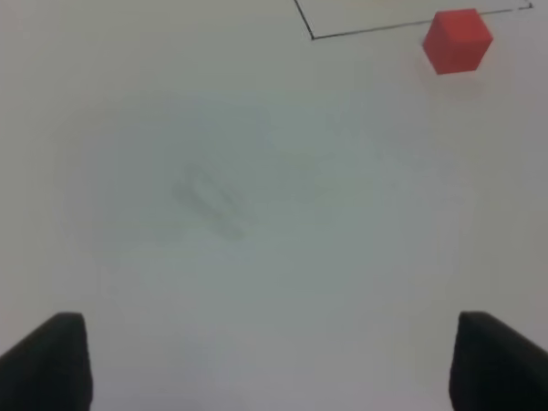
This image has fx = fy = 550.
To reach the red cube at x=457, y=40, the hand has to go right.
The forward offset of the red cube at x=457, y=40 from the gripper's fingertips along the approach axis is 347 millimetres.
